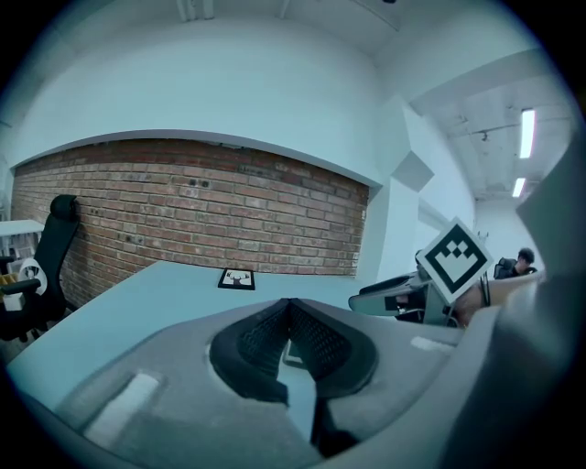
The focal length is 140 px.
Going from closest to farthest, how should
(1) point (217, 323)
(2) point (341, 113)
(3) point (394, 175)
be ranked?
(1) point (217, 323) < (2) point (341, 113) < (3) point (394, 175)

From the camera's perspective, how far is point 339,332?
6.0 centimetres

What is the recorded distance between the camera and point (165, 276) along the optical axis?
45.6cm

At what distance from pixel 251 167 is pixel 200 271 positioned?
603 millimetres

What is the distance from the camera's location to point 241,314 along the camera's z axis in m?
0.080

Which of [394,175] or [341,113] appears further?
[394,175]

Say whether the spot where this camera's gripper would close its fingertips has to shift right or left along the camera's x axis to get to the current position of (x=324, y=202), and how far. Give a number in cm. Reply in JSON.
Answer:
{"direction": "right", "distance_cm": 20.0}

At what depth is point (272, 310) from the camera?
0.299 feet

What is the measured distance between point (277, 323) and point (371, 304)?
12.7cm

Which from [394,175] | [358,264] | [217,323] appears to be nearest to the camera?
[217,323]

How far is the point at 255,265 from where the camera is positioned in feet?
2.460

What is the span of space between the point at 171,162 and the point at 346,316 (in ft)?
3.079

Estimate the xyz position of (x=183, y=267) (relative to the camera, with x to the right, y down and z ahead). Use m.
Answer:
(-0.544, 0.177, 0.587)

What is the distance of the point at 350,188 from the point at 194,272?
1050 mm

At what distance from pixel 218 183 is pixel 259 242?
0.383m

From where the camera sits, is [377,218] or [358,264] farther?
[358,264]

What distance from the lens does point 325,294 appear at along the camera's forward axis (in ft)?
2.018

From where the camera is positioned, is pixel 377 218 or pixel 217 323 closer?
pixel 217 323

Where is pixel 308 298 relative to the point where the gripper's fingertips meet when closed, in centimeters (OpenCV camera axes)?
(6.5, 22.6, 44.8)

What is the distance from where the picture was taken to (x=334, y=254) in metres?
0.895

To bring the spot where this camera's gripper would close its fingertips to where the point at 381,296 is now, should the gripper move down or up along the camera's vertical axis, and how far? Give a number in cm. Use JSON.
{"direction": "down", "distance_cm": 2.2}

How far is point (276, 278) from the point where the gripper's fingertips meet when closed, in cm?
64.9

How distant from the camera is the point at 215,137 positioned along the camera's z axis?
54.2 centimetres

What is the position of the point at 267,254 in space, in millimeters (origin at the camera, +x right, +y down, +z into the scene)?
(-131, 119, 764)

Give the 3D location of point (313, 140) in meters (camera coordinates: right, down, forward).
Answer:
(0.117, -0.482, 0.638)

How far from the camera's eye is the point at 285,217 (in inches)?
30.46

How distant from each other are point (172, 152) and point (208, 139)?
23.3cm
